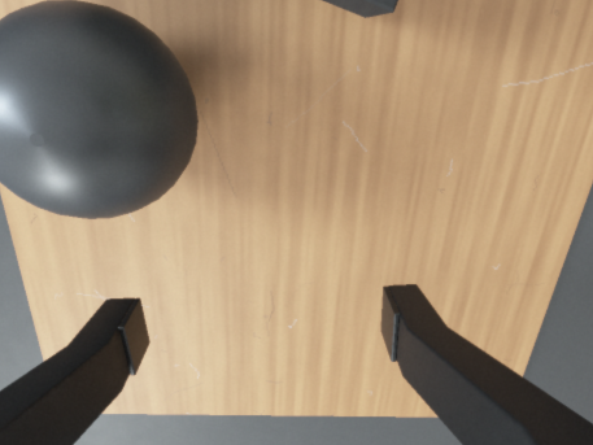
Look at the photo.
nearest pick (the ball at (78, 109), point (261, 227)): ball at (78, 109)
farther-by point (181, 317) vs point (187, 66) (cm): 4.8
point (321, 62) distance from viewpoint (cm): 16.3
point (299, 177) depth value (cm): 18.1
